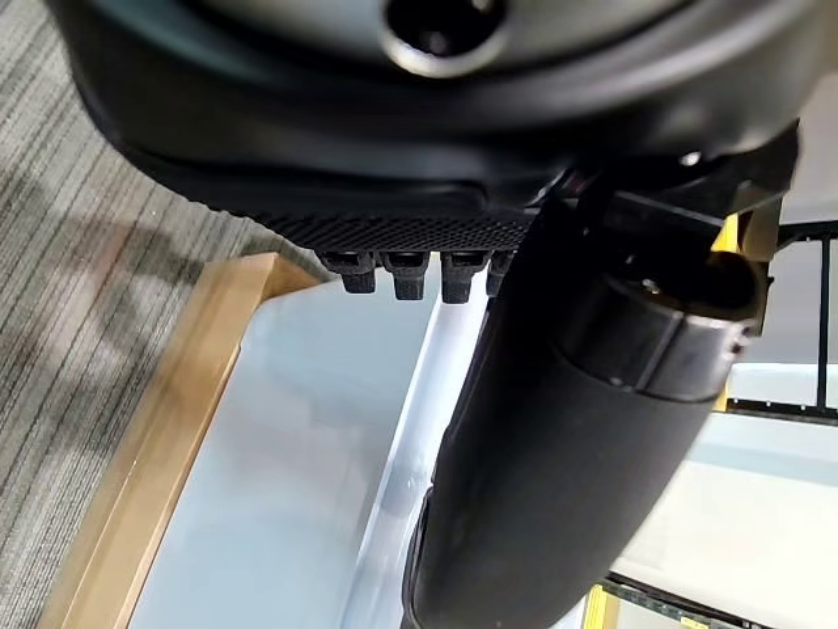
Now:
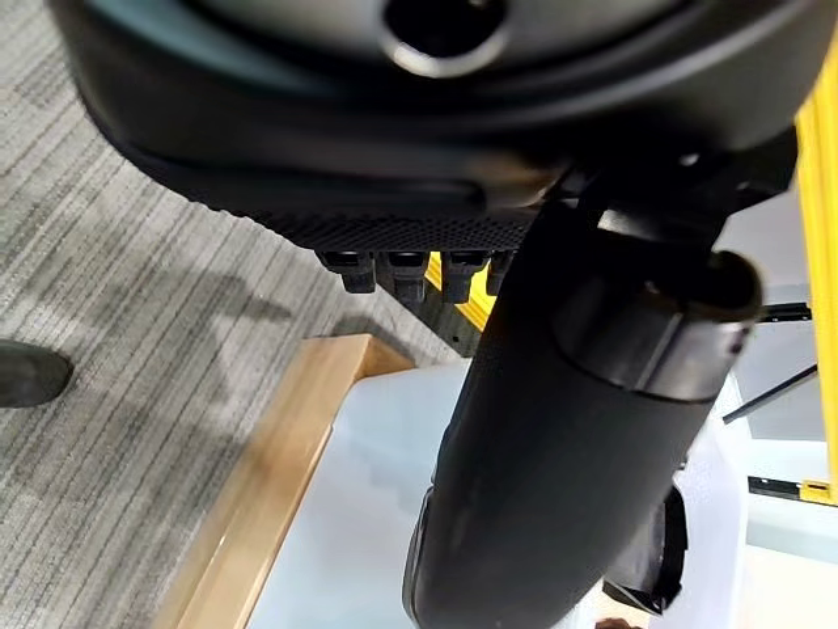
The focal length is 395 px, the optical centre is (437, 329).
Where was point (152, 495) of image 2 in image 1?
[54, 423]
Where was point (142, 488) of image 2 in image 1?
[41, 416]
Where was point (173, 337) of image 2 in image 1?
[53, 258]
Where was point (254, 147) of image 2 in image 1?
on the gripper
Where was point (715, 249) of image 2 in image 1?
on the gripper
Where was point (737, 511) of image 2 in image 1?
hidden
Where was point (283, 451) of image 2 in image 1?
[192, 373]
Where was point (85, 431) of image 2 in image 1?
out of view
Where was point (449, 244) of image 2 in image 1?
on the gripper
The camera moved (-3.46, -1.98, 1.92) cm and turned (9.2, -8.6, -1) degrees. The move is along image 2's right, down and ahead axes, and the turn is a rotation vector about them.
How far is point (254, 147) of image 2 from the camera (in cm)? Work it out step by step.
In image 1: it moves with the camera, so can't triangulate
Depth by eye ≈ 5.2 cm
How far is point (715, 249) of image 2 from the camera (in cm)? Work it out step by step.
In image 1: it moves with the camera, so can't triangulate
Depth by eye ≈ 6.2 cm
